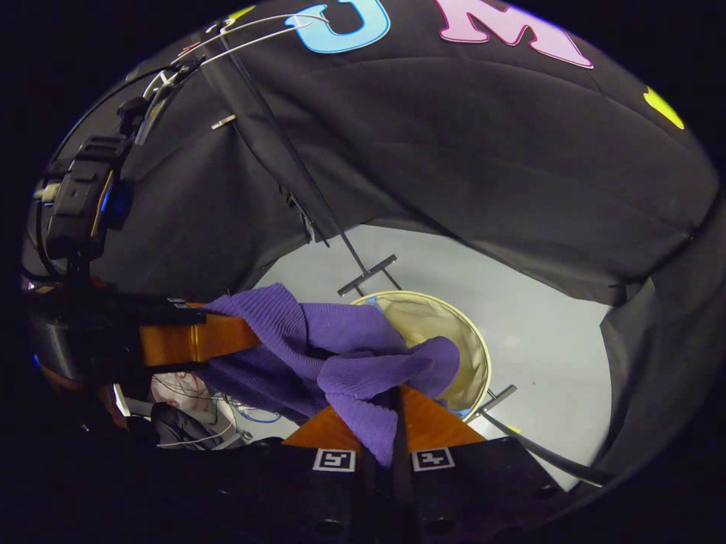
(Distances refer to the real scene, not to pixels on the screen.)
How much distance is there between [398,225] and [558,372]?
38.76 inches

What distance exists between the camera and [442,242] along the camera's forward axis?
3.394 feet

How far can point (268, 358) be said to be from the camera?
0.534ft

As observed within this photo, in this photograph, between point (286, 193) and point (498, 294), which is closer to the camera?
point (498, 294)

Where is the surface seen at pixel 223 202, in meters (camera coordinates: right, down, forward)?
(-0.632, -0.354, 0.921)

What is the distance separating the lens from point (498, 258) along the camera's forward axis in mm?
836

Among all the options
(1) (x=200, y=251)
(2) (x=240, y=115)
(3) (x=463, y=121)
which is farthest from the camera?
(1) (x=200, y=251)

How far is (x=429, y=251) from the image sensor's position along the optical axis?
1.039 m

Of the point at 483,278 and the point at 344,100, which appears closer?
the point at 344,100

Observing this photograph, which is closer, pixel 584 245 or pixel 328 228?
pixel 584 245

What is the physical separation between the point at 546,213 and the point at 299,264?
3.930 ft

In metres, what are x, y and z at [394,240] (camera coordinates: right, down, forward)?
(0.147, -0.168, 1.125)

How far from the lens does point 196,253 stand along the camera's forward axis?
1009 millimetres

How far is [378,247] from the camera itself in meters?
1.137

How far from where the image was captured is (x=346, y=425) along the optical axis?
9.2cm

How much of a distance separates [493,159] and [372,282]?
2.436 ft

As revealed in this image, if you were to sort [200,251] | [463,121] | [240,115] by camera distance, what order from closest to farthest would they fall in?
[463,121], [240,115], [200,251]

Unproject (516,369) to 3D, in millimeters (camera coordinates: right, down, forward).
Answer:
(543, 396, 669)

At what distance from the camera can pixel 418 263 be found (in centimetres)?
102.9

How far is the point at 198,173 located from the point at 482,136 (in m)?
1.029

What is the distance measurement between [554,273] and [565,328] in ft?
0.814

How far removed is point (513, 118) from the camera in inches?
13.97

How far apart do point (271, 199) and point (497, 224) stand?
3.089 ft
